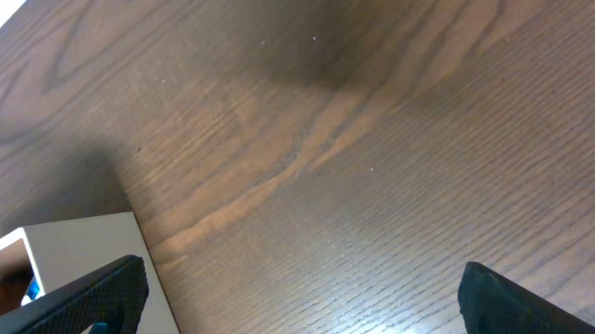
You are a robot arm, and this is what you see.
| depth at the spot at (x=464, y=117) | 9.4 inches |
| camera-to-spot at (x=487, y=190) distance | 9.2 inches |
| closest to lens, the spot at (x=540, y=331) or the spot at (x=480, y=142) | The spot at (x=540, y=331) |
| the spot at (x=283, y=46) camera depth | 11.0 inches |
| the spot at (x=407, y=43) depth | 9.9 inches |
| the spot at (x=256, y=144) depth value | 11.2 inches |
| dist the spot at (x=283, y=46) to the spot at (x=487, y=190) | 7.7 inches |
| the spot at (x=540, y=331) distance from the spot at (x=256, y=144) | 9.5 inches |
